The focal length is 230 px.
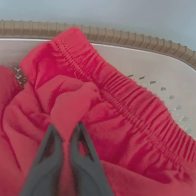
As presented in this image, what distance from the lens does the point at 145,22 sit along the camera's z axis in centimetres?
18.0

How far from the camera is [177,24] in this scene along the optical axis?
0.618 ft

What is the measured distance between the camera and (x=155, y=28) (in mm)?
191

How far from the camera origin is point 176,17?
0.18 metres
